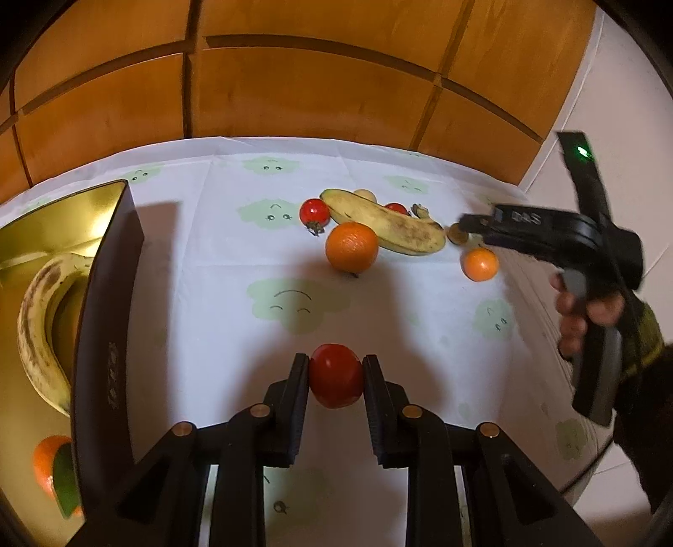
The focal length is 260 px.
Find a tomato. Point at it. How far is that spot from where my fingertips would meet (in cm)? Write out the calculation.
Where the fingertips would meet: at (333, 360), depth ≈ 13.1 cm
Tomato: at (335, 376), depth ≈ 10.8 cm
Forward = object depth - fingertip depth = 10.8 - 13.1 = -2.3 cm
Right of the fingertips ≈ 0.1 cm
Down from the fingertips ≈ 0.1 cm
Distance = √(forward² + right² + down²) = √((-2.3)² + 0.1² + 0.1²) = 2.3 cm
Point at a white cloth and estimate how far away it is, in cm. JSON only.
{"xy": [210, 294], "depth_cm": 16.0}
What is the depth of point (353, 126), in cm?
35.8
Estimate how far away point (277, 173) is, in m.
0.265
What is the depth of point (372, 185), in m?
0.294
